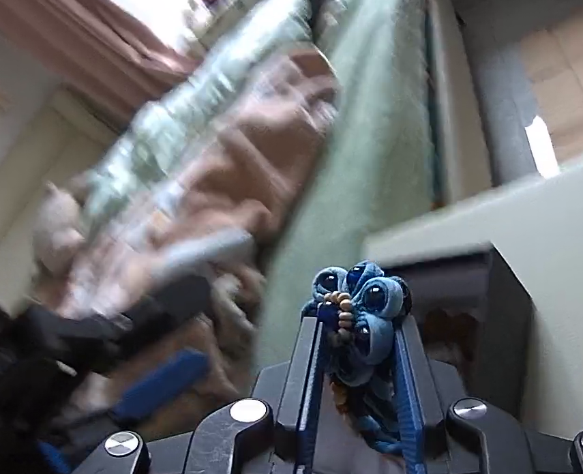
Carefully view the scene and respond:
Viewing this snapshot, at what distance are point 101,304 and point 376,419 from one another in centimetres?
55.5

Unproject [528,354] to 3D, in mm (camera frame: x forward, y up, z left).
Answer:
(179, -60, -115)

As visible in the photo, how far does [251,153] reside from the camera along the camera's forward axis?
48.3 cm

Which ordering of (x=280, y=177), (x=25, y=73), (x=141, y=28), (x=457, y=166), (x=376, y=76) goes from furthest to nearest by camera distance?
(x=25, y=73) > (x=141, y=28) > (x=457, y=166) > (x=376, y=76) > (x=280, y=177)

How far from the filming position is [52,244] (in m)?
1.356

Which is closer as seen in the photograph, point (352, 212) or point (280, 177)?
point (352, 212)

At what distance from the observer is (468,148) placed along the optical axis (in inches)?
26.08

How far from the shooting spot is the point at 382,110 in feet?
1.571

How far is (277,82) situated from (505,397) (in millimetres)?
544

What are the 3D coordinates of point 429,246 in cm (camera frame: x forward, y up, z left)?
(27.8, -0.7, -9.4)

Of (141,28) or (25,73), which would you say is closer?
(141,28)

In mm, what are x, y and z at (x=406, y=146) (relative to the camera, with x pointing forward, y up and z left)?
(469, 106, -132)

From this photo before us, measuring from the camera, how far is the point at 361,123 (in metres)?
0.478

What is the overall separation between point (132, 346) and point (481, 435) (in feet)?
0.350

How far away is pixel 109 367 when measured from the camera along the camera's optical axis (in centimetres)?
12.1

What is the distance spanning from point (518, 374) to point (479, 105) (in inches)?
40.79

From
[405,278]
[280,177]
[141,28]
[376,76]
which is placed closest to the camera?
[405,278]

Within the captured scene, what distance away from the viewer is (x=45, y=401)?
0.108 m

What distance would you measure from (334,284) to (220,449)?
72 millimetres

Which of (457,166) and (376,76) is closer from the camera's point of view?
(376,76)

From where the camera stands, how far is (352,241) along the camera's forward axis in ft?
1.162

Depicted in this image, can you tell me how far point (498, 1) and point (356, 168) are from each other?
132.7cm

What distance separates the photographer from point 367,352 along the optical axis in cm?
10.7
